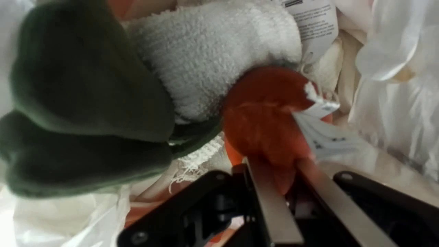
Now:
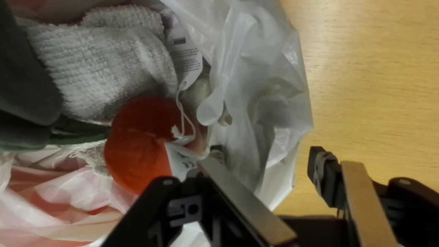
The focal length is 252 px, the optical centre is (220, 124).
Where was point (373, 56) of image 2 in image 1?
out of view
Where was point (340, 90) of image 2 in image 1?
out of view
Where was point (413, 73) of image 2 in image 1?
out of view
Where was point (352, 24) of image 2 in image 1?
out of view
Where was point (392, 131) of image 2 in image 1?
out of view
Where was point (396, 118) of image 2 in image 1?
out of view
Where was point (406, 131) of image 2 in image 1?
out of view
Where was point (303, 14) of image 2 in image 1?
out of view
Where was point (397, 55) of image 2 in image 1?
out of view
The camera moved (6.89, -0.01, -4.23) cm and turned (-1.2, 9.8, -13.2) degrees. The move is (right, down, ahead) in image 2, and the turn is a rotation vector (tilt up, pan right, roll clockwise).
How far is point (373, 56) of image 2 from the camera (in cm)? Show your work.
In image 1: out of view, so can't triangulate
Estimated depth: about 23.2 cm
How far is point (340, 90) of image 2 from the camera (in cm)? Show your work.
In image 1: out of view, so can't triangulate
Estimated depth: about 25.1 cm
